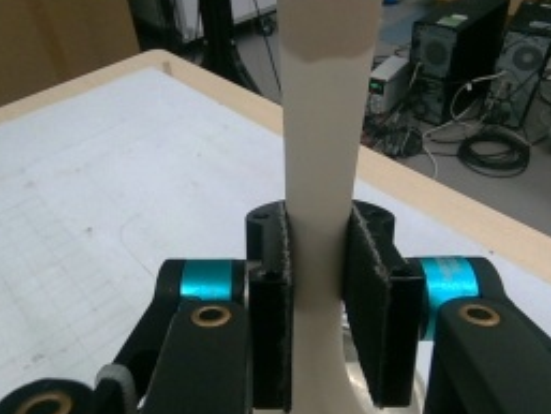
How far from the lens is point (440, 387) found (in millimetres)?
70

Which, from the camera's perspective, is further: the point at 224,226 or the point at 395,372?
the point at 224,226

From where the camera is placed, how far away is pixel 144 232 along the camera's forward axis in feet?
1.500

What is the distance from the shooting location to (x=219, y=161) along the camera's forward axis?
54.3cm

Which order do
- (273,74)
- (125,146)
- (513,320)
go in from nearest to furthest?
(513,320), (125,146), (273,74)

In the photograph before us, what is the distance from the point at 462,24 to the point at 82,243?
149.1cm

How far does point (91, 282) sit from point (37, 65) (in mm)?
1782

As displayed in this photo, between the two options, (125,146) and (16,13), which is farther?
(16,13)

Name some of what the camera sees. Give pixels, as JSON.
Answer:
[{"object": "spatula", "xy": [316, 129]}]

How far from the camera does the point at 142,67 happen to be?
30.99 inches

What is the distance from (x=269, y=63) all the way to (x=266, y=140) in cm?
184.2

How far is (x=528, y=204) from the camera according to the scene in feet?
4.546

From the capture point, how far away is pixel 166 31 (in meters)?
2.074

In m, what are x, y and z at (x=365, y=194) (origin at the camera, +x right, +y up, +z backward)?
(0.092, 0.013, -0.479)

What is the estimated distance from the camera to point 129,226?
466 mm

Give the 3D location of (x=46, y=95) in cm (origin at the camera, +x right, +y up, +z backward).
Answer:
(-35.4, 17.2, -71.7)

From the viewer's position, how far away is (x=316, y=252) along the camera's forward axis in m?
0.105

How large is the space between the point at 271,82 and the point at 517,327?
2.160 metres
